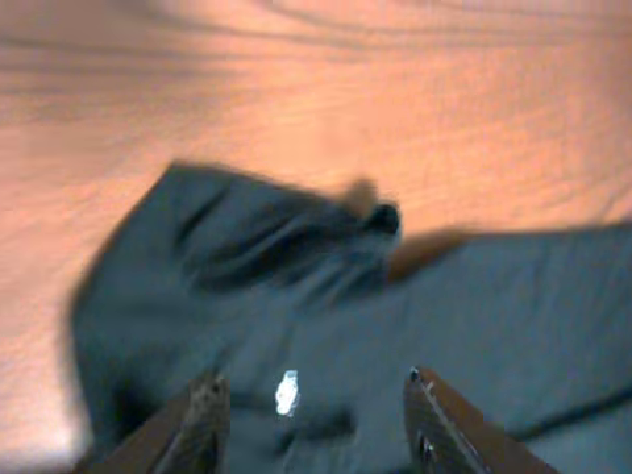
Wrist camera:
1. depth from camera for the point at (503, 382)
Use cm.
35.2
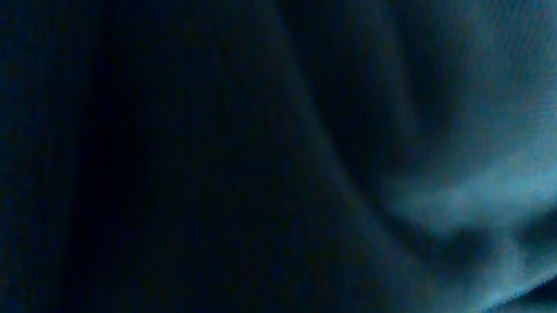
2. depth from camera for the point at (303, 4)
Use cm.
7.2
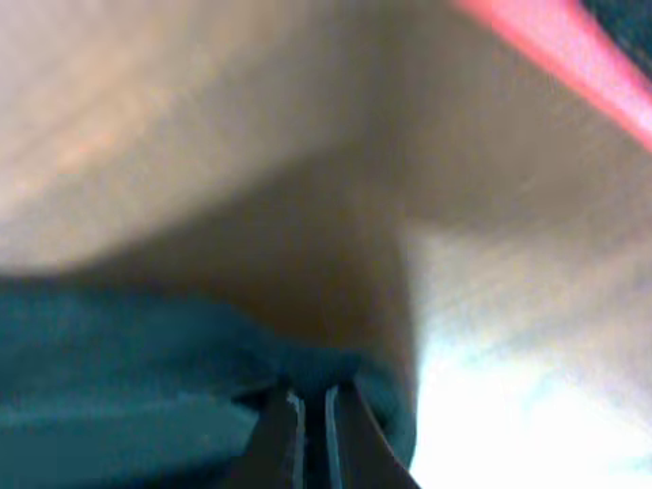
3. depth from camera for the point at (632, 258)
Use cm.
16.6
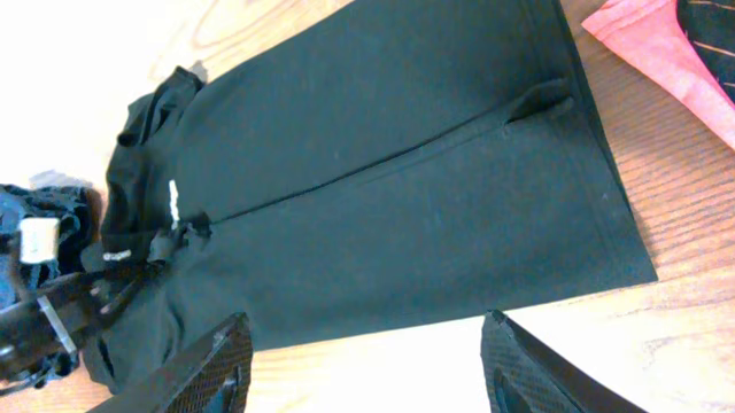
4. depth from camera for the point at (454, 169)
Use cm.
29.0
